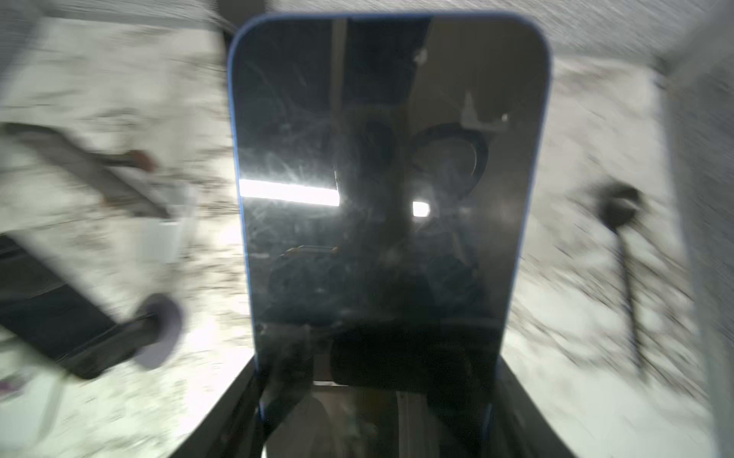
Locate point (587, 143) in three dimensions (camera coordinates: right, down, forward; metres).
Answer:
(0.324, -0.100, 0.359)

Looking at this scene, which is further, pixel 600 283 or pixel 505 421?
pixel 600 283

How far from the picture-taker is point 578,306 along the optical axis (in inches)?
11.81

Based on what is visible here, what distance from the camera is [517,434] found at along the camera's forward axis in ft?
0.209

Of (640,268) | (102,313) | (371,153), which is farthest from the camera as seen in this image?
(640,268)

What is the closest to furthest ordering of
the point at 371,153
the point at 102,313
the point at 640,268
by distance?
1. the point at 371,153
2. the point at 102,313
3. the point at 640,268

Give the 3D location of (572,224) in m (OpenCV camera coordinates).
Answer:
(0.277, 0.006, 0.328)

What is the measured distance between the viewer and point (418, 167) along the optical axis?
0.060m

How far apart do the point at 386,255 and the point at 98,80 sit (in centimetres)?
66.8

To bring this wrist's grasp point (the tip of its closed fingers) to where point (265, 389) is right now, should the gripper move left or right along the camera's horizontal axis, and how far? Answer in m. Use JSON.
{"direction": "left", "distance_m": 0.026}

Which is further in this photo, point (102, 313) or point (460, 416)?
point (102, 313)

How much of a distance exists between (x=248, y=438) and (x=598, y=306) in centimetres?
38.5

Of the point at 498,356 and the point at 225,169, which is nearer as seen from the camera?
the point at 498,356

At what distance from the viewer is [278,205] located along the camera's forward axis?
0.215ft

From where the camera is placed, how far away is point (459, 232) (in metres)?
0.063

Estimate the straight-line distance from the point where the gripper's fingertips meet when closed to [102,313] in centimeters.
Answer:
29.8

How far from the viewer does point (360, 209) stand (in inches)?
2.52

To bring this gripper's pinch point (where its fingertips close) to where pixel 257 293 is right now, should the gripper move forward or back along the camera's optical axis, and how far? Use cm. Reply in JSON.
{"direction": "back", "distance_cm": 2.2}

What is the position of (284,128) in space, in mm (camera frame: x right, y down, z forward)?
(-17, -20, 60)

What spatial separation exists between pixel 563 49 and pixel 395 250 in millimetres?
569

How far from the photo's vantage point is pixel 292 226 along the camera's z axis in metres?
0.067

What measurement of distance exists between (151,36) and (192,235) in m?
0.405

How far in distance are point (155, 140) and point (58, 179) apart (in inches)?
6.34

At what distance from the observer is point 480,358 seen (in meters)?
0.071

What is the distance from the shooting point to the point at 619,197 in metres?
0.314

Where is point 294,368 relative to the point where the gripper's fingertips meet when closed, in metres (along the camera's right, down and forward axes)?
(-0.017, -0.009, -0.019)

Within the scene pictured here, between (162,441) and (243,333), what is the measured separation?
134 millimetres
